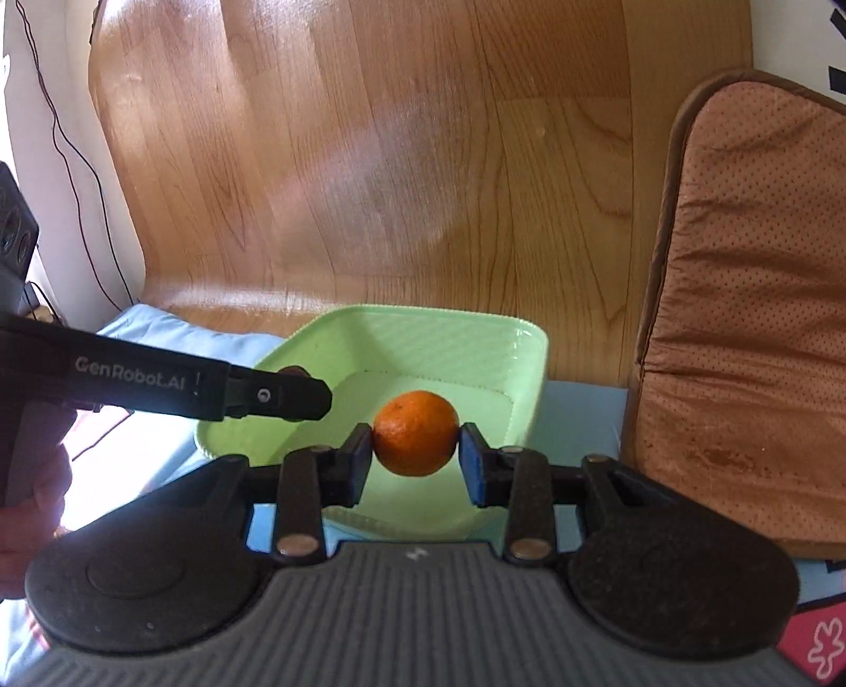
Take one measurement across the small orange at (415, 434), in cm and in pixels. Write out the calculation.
Real size ≈ 3.0 cm
Opposite edges: (415, 391), (415, 476)
Size in the image = 476 - 391 = 85 px
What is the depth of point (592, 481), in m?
0.08
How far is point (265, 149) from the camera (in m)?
0.32
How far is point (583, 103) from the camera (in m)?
0.20
